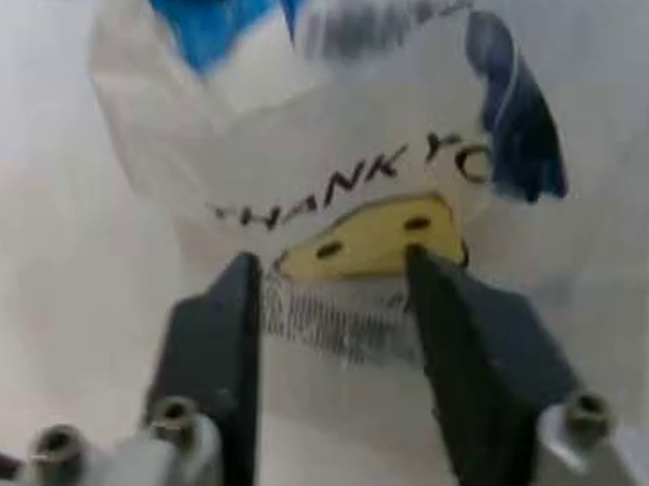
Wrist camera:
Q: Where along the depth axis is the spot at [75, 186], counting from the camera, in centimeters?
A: 63 centimeters
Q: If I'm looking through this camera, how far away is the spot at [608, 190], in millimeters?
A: 408 millimeters
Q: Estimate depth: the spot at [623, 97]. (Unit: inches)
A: 15 inches
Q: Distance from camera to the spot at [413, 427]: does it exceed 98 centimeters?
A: No
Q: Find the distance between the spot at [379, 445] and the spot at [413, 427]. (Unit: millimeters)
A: 47 millimeters
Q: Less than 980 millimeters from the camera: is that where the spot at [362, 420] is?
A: Yes
